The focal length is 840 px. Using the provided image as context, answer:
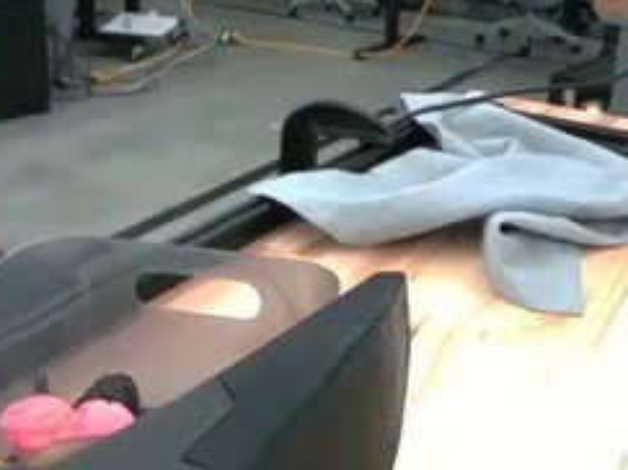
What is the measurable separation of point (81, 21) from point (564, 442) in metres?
4.513

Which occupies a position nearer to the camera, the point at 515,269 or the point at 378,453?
the point at 378,453

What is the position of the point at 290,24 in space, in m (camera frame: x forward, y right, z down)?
(5.603, -0.138, -1.390)

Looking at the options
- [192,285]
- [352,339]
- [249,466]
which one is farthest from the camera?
[192,285]

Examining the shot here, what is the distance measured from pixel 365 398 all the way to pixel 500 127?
0.697 m

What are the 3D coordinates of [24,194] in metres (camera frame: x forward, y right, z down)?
(2.975, -0.900, -0.140)

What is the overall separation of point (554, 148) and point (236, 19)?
5151 mm

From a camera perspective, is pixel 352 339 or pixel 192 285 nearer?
pixel 352 339

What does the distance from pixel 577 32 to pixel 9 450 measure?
4683 mm

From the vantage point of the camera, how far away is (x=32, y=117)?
12.294 feet

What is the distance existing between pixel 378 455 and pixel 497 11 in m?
5.261

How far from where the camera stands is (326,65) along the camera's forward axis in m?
4.685

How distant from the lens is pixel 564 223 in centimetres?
56.7

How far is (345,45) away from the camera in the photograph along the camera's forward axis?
5133 millimetres

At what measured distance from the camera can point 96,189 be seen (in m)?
3.028

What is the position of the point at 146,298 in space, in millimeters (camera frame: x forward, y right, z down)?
(416, -73, 28)

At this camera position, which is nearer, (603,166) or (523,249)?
(523,249)

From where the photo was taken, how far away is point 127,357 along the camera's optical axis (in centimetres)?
42.1

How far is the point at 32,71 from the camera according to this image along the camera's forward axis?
3739mm

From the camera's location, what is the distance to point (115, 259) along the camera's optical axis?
0.402m

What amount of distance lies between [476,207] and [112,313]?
26.1 cm

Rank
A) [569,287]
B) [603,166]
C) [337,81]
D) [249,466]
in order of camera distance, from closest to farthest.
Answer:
[249,466], [569,287], [603,166], [337,81]

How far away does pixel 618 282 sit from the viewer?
0.537 metres
